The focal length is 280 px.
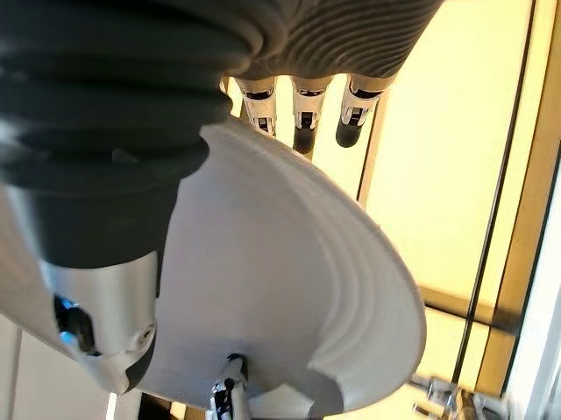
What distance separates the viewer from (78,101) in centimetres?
4.4

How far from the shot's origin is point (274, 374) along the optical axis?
198 mm

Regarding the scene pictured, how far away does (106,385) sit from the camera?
0.289 feet

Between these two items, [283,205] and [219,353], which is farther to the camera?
[219,353]

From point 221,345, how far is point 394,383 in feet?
0.372

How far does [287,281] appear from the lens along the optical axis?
0.151 m

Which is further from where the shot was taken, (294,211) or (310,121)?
(310,121)

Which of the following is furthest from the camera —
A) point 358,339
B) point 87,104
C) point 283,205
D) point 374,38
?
point 358,339

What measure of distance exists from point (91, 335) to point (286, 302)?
0.107 meters

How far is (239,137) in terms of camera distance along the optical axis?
0.090m

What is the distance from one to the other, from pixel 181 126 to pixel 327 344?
0.507 feet

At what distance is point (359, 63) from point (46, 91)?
0.084m

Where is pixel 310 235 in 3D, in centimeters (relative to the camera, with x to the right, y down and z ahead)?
(1.9, 0.6, 12.2)

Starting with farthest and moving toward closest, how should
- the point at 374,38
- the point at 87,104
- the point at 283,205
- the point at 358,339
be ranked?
the point at 358,339 > the point at 283,205 > the point at 374,38 > the point at 87,104

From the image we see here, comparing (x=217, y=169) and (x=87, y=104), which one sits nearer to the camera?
(x=87, y=104)

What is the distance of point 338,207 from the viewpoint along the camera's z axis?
4.07 inches

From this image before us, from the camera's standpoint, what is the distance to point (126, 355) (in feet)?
0.271

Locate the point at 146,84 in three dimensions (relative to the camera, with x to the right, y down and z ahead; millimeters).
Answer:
(-21, -25, 49)

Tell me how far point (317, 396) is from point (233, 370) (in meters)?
0.062

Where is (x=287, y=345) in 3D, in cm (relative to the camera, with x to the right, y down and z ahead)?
(1.4, 8.1, 18.4)

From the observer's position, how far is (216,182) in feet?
0.375

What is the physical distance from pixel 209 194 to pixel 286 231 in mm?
39

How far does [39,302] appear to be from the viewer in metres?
0.186
